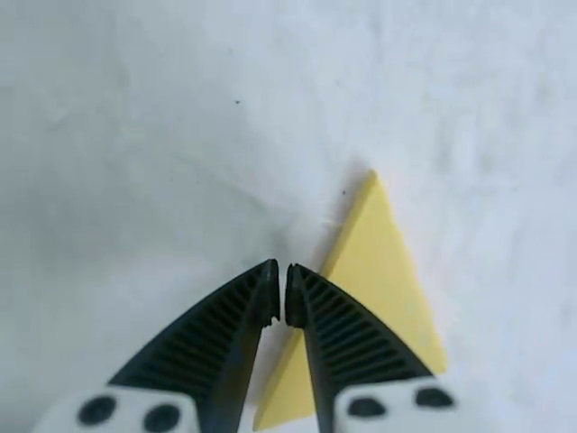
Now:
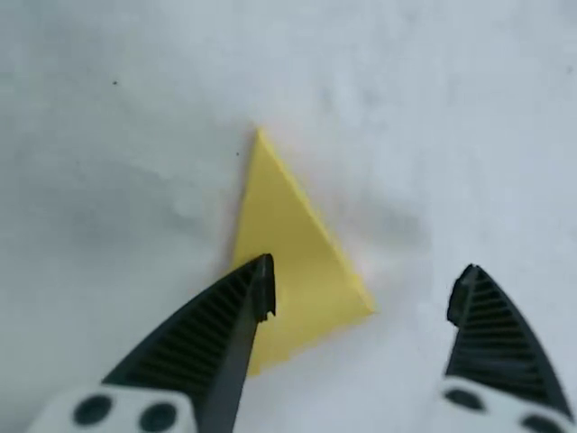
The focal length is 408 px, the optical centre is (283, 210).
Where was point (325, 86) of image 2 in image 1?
[447, 139]
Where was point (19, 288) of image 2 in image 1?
[76, 297]
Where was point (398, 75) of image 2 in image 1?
[520, 140]
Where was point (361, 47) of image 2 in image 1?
[490, 108]
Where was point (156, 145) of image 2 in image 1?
[262, 172]
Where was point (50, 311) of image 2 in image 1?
[103, 326]
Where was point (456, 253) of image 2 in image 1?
[537, 320]
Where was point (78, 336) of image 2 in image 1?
[128, 356]
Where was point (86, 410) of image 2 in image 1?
on the gripper
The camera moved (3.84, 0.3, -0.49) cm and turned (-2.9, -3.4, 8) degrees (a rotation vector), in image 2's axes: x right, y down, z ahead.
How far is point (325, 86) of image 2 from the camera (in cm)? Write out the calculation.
Same point in image 1: (447, 139)
Lens distortion: small
With the camera's turn undone = (447, 139) rotated by (2.9, 3.4, -8) degrees = (464, 91)
Disparity in x = 464 - 325 = 139 px
Pixels from centre = 464 - 283 = 181 px
Depth = (focal length * move right - pixels from centre * move ahead) / disparity = (408 * 3.84 - 181 * (-0.49)) / 139 = (1566.72 - (-88.69)) / 139 = 1655.41 / 139 = 11.9 cm
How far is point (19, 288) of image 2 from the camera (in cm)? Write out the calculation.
Same point in image 1: (76, 297)
Lens distortion: small
With the camera's turn undone = (76, 297) rotated by (2.9, 3.4, -8) degrees = (120, 299)
Disparity in x = 120 - 19 = 101 px
Pixels from centre = 120 - 283 = -163 px
Depth = (focal length * move right - pixels from centre * move ahead) / disparity = (408 * 3.84 - (-163) * (-0.49)) / 101 = (1566.72 - 79.87) / 101 = 1486.85 / 101 = 14.7 cm
